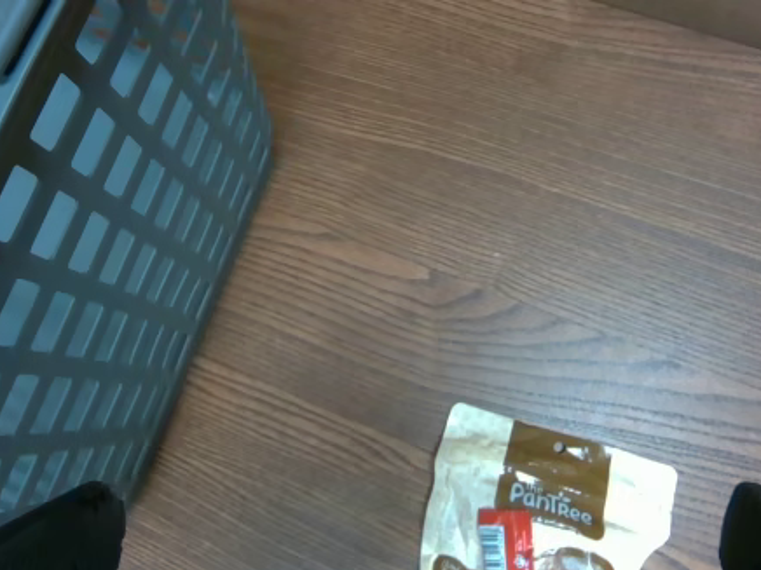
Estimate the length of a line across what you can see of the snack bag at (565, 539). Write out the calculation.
True span ~ 14.5 cm
Opposite edges: (425, 514), (649, 555)
Span in the image = sqrt((649 - 425)**2 + (555 - 514)**2) = 228 px
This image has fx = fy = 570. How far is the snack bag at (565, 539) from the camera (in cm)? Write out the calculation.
Depth = focal length * true span / span in the image = 570 * 14.5 / 228 = 36.2 cm
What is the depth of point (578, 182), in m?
0.42
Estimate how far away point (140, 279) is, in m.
0.29
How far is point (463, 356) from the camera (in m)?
0.41
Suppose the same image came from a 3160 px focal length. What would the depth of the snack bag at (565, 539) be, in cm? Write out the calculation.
Depth = focal length * true span / span in the image = 3160 * 14.5 / 228 = 201.0 cm
